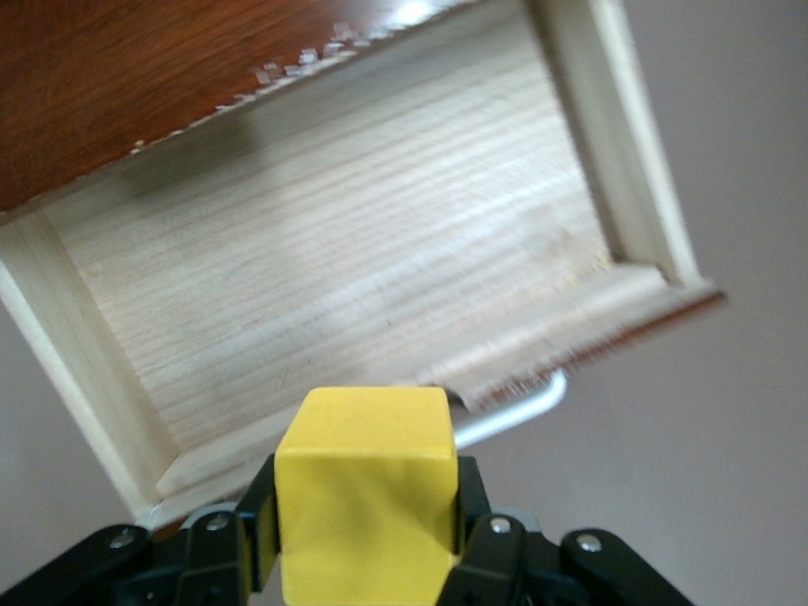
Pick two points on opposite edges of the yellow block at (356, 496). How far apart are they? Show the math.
Physical size ≈ 4.7 cm
Edge pixels: (278, 496), (455, 496)
Size in the image = 455 - 278 = 177 px
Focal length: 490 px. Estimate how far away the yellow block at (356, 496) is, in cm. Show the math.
Depth = focal length × physical size / size in the image = 490 × 4.7 / 177 = 13.0 cm
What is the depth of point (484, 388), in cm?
24.9
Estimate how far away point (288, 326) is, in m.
0.299
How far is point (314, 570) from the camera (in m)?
0.132
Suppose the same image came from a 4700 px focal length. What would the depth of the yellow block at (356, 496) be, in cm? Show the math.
Depth = focal length × physical size / size in the image = 4700 × 4.7 / 177 = 124.8 cm
